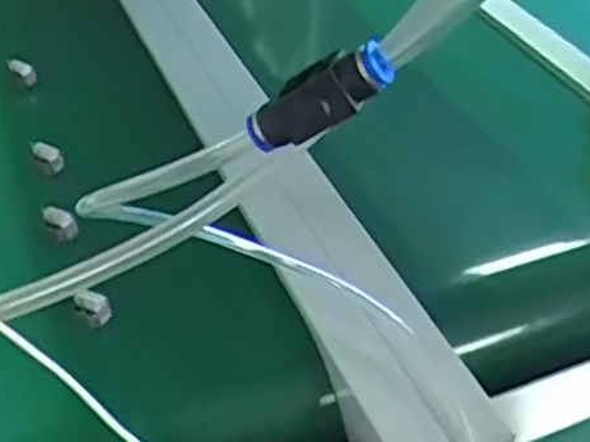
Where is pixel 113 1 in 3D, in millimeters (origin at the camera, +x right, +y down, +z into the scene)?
(-216, -261, 1003)

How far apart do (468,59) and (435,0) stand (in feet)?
0.42

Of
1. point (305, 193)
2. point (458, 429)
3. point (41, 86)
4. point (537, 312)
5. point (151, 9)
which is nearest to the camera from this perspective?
point (458, 429)

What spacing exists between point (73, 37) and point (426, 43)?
0.46 m

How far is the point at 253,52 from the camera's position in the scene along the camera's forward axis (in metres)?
2.15

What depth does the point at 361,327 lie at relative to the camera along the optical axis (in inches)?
23.09

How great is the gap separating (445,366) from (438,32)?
60.9cm

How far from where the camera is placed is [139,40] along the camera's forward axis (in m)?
0.94

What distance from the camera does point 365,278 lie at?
63.4 centimetres

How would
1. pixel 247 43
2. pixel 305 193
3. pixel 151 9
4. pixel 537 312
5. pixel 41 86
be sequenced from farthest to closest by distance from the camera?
pixel 247 43 > pixel 151 9 > pixel 41 86 > pixel 537 312 > pixel 305 193

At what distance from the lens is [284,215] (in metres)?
0.69

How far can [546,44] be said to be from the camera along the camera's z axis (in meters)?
0.90

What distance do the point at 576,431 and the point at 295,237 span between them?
26.6 centimetres

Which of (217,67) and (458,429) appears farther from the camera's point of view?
(217,67)

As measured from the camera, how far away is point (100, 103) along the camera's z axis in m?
0.84

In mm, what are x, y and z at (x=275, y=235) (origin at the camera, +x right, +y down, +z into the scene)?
(-16, 12, 693)

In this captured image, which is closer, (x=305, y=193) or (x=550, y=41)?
(x=305, y=193)

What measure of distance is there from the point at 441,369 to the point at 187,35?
530 mm

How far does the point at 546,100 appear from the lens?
910mm

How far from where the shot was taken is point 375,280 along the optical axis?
2.058ft

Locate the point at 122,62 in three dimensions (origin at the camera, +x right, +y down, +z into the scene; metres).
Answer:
(-0.184, -0.170, 0.899)

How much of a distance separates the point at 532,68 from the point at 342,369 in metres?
0.50

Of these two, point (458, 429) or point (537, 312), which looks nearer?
point (458, 429)
